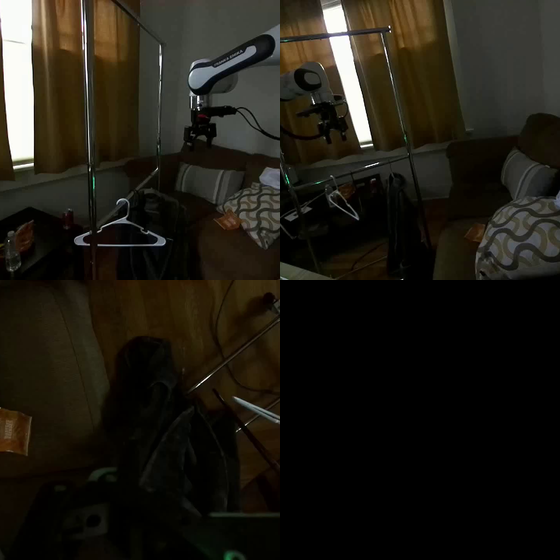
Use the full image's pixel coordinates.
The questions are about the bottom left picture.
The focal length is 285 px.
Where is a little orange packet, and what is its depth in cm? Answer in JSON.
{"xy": [4, 431], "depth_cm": 81.9}
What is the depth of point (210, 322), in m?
1.163
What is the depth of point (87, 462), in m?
0.903
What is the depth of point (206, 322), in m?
1.164
